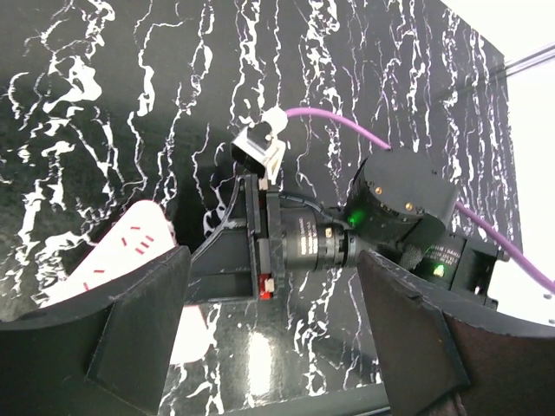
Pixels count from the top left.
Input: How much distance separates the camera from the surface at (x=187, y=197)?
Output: approximately 33.3 cm
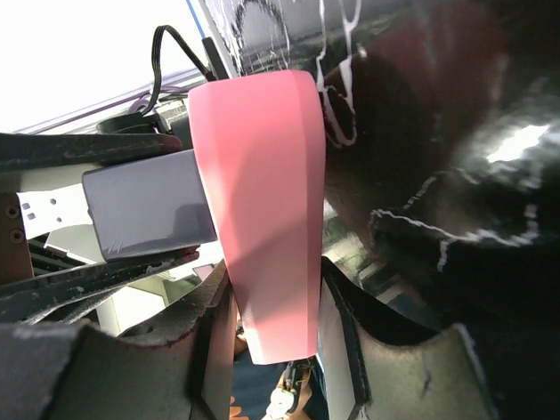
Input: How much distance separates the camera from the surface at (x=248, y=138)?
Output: approximately 7.8 cm
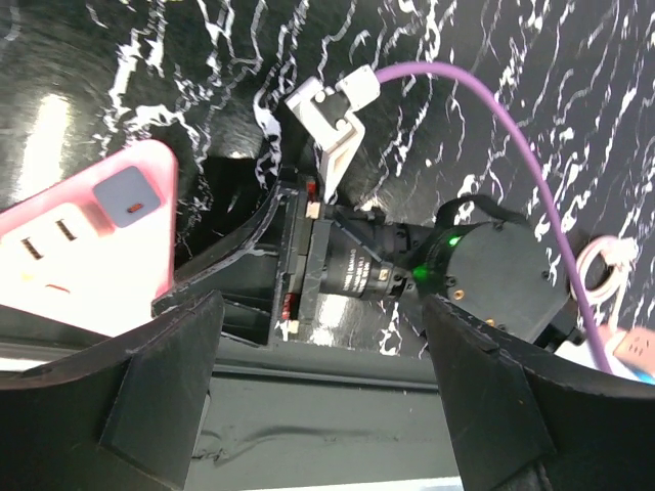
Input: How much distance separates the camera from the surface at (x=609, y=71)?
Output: approximately 44.0 cm
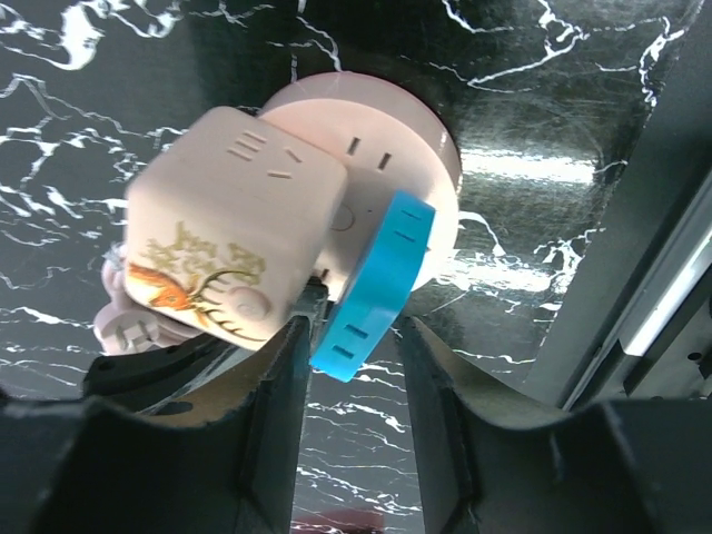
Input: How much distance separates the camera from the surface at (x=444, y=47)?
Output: approximately 16.0 cm
